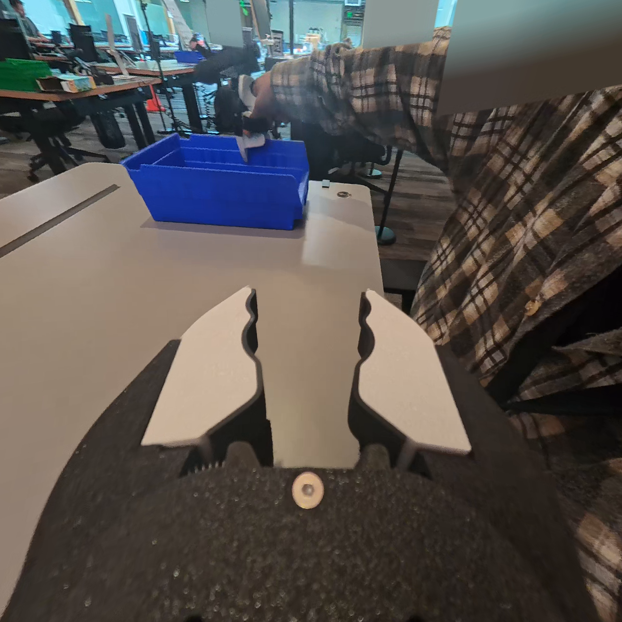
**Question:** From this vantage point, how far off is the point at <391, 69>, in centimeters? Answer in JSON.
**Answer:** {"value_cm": 36.7}

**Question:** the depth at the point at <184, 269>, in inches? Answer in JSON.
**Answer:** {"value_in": 15.6}

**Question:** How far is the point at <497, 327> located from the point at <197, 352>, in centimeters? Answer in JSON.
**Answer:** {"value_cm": 25.6}

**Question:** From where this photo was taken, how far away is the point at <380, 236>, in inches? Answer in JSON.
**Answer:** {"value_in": 74.0}

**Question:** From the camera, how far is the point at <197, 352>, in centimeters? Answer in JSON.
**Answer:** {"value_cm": 8.5}

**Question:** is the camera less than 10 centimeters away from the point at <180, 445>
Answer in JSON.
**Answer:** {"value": true}

